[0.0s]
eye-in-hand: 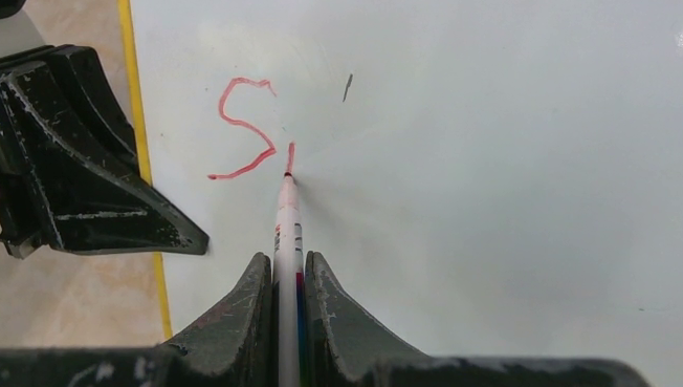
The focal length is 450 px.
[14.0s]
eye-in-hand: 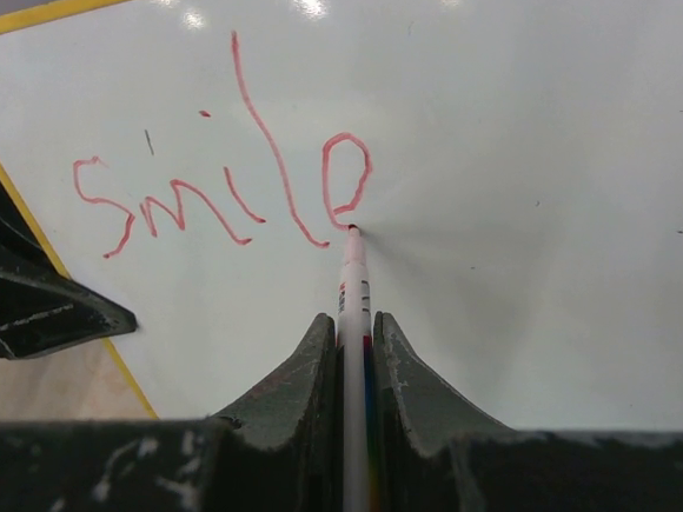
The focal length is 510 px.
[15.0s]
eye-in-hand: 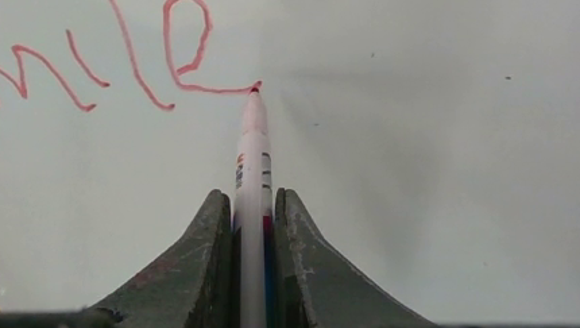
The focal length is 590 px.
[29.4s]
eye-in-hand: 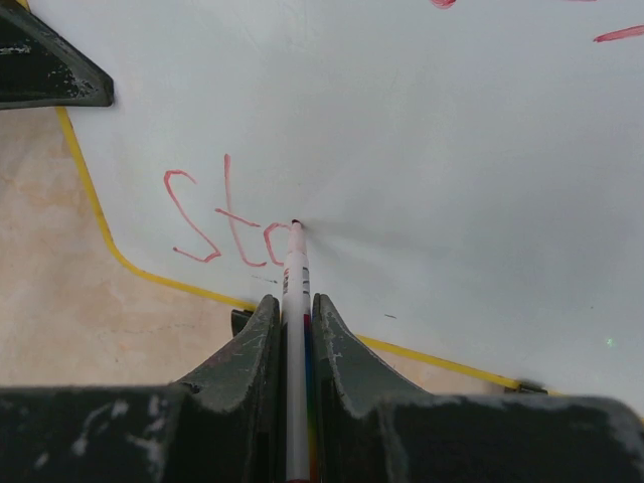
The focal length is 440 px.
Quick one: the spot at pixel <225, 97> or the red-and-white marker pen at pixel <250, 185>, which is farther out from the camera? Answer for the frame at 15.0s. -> The spot at pixel <225, 97>
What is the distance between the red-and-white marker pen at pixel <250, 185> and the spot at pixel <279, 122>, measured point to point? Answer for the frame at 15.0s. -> 8.2 cm
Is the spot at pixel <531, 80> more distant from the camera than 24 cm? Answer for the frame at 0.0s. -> No
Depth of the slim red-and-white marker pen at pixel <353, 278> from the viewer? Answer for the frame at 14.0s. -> 16.4 cm
